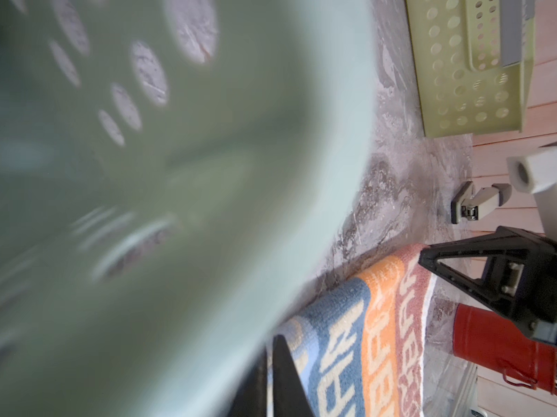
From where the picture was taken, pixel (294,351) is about 0.11m away.
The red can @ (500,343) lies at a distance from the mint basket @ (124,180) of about 0.54m.
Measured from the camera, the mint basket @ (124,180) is 0.08m away.
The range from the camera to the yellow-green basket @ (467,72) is 0.24m.
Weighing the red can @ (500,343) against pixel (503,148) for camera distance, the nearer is the red can @ (500,343).
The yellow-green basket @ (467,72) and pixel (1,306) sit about 0.36m from each other.
